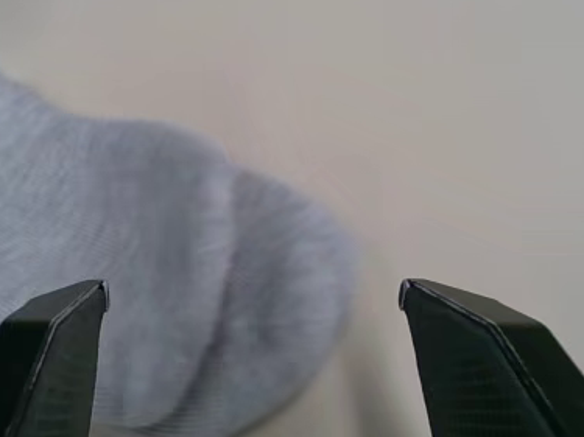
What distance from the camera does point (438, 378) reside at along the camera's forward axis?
0.302ft

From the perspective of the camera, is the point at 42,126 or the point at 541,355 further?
the point at 42,126

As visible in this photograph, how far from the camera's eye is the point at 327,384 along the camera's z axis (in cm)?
14.2

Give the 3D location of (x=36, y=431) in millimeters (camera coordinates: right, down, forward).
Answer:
(-28, 23, 63)

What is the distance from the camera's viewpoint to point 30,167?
20.1 centimetres

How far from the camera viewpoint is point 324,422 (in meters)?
0.14

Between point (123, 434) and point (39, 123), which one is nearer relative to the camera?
point (123, 434)

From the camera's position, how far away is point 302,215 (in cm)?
16.6

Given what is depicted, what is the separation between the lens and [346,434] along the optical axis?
0.14m

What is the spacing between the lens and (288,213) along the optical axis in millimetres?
167

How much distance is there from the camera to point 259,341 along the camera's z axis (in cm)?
14.8

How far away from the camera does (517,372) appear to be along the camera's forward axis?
0.07m

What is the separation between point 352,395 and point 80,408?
0.07 metres

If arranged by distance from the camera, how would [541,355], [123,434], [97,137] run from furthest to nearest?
[97,137] → [123,434] → [541,355]

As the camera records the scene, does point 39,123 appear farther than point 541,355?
Yes

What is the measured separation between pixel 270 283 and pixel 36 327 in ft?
0.29

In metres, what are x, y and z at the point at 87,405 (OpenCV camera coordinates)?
(-0.031, 0.028, 0.089)

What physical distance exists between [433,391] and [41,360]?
0.06 metres

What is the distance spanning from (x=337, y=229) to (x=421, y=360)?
0.213 feet

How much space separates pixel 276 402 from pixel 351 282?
35mm

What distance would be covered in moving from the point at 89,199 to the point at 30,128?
4.9 cm

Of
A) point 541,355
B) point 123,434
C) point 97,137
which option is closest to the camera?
point 541,355

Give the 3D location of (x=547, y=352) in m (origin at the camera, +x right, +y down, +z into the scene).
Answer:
(0.029, 0.015, 0.073)
